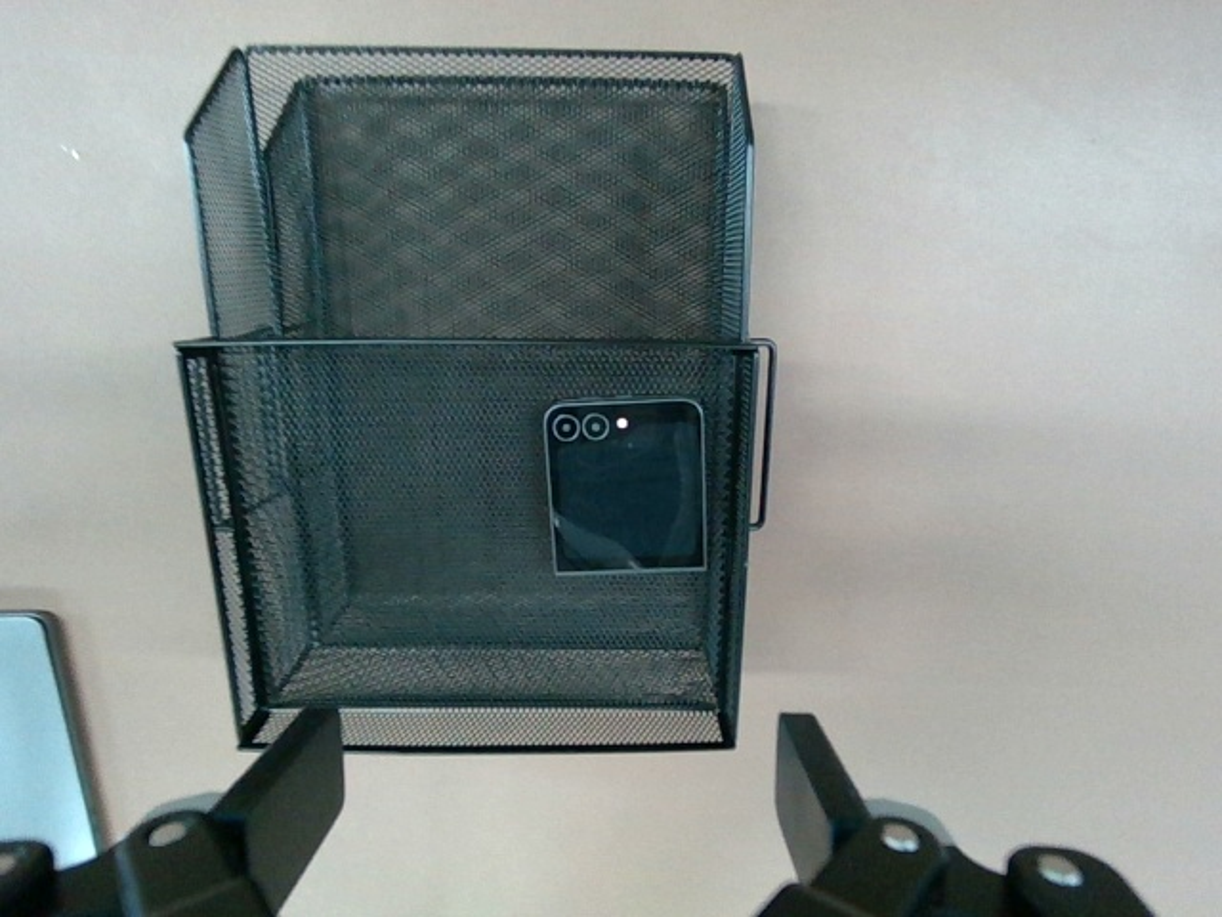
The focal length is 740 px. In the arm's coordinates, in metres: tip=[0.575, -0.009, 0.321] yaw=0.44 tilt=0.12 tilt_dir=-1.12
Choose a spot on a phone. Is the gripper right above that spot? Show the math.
Phone: pixel (625, 457)
Going straight down, the gripper lands at: (587, 500)
Offset right in the image ~ 0.017 m
Offset up in the image ~ 0.020 m
Image right, in the arm's axes = (cos(yaw), sin(yaw)) = (cos(0.44), sin(0.44)) = (0.905, 0.426)
Image up, in the arm's axes = (-sin(yaw), cos(yaw)) = (-0.426, 0.905)
Move = offset right * image right + offset up * image up = 0.017 * (0.905, 0.426) + 0.020 * (-0.426, 0.905) = (0.007, 0.025) m
Goal = tip + move = (0.575, -0.009) + (0.007, 0.025) = (0.582, 0.016) m
Distance to move = sqrt(0.007**2 + 0.025**2) = 0.026 m
Lined up (within 0.02 m)? 0.026 >= 0.02, so no
